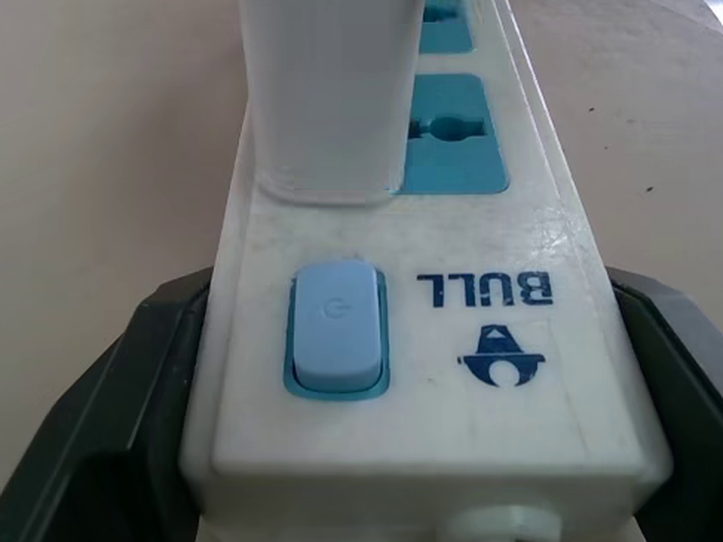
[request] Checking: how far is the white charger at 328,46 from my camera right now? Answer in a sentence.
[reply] From the lens, the white charger at 328,46 is about 7.5 centimetres away.
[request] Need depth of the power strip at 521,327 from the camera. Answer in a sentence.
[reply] The distance from the camera to the power strip at 521,327 is 8.0 centimetres.
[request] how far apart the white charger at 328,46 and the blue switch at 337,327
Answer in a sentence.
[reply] The direct distance between the white charger at 328,46 and the blue switch at 337,327 works out to 3.7 centimetres.
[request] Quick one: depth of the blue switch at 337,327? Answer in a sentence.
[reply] In camera coordinates, the blue switch at 337,327 has a depth of 7.6 centimetres.
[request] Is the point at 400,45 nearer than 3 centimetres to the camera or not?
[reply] no
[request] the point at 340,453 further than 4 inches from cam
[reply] no
